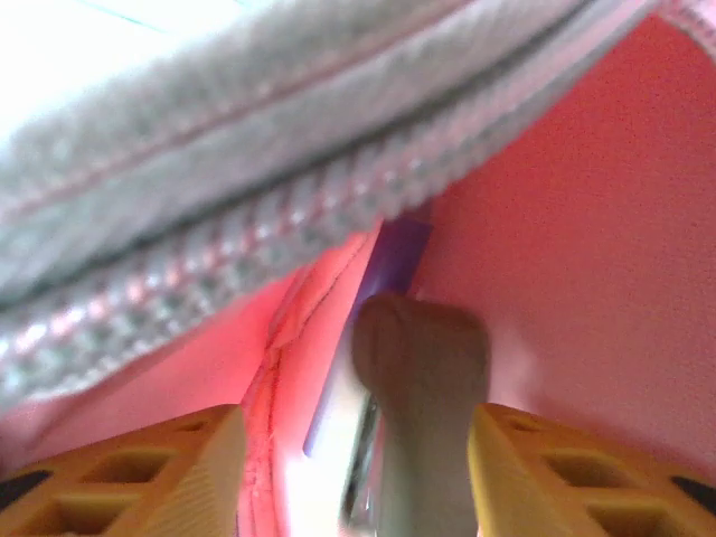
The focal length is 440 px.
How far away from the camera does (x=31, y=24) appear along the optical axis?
0.443 m

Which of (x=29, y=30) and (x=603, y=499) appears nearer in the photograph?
(x=603, y=499)

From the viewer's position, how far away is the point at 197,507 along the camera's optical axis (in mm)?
69

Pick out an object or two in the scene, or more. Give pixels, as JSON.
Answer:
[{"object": "backpack", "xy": [582, 247]}, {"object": "purple stick", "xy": [402, 252]}]

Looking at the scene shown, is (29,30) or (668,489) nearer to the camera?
(668,489)

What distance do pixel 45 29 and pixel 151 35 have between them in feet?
0.339

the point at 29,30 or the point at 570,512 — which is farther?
the point at 29,30

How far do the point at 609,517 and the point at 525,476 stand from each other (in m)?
0.012

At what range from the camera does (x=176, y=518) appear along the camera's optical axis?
0.061 m

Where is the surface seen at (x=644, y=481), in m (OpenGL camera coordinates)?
(0.041, -0.031, -0.063)

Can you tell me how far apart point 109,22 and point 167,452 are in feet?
1.878

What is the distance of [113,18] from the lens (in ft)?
1.603

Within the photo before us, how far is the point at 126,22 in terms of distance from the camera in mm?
494

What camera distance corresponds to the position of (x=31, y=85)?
1.401ft

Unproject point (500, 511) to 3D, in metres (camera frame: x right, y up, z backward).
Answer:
(0.025, -0.043, -0.076)

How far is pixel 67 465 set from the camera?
66 mm

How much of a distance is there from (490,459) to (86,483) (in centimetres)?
6.7

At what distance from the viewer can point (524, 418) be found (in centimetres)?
8.3
